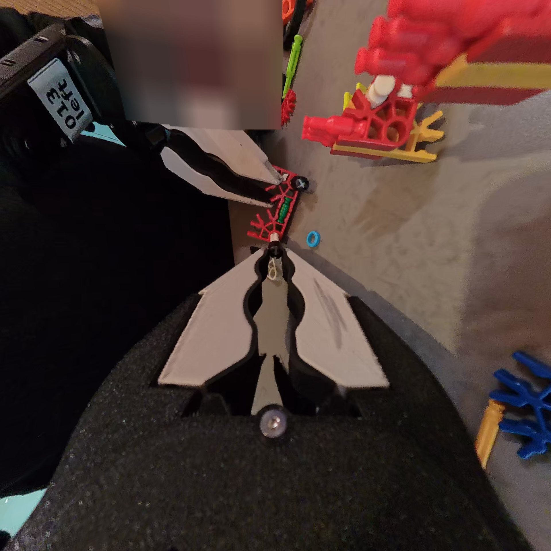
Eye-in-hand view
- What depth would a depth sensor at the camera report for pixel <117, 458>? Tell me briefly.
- About 46 mm from the camera.
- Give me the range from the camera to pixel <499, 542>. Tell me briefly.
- Looks like 39 mm.
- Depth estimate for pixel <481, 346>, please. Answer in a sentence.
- The camera is 75 mm from pixel <481, 346>.
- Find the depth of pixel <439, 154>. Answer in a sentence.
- It's about 88 mm away.
